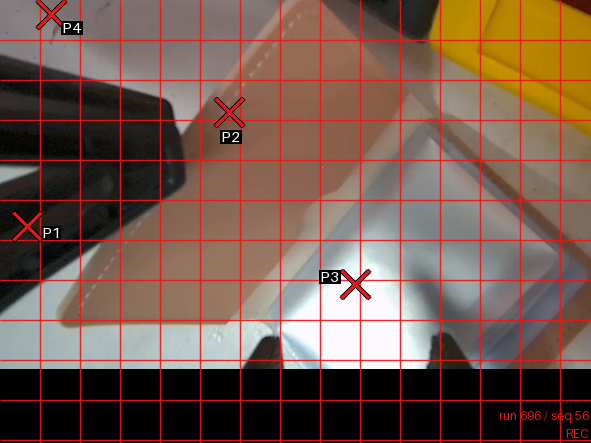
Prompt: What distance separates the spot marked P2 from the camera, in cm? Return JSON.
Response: {"value_cm": 10.1}

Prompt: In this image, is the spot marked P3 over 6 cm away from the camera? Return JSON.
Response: {"value": true}

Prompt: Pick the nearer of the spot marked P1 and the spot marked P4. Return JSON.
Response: {"value": "spot marked P1"}

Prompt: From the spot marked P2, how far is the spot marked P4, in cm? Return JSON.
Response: {"value_cm": 18.3}

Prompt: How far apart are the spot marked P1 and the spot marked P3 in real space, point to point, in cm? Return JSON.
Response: {"value_cm": 9.8}

